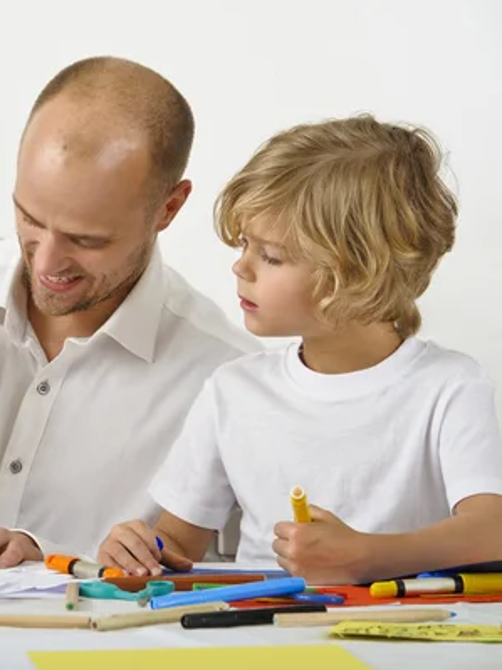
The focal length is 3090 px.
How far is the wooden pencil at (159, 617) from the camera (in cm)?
279.6
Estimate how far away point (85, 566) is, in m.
3.10
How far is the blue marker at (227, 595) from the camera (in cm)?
289.1
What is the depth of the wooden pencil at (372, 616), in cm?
280.3
